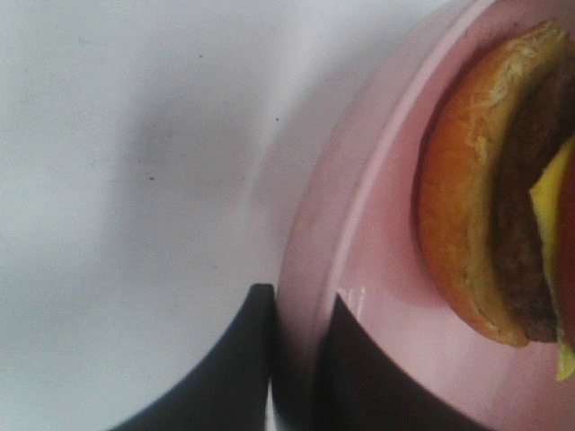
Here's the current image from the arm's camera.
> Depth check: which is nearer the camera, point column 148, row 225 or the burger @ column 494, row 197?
That's the burger @ column 494, row 197.
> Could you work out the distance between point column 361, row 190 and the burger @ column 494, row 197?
Looks like 59mm.
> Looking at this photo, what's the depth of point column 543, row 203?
108mm or so.
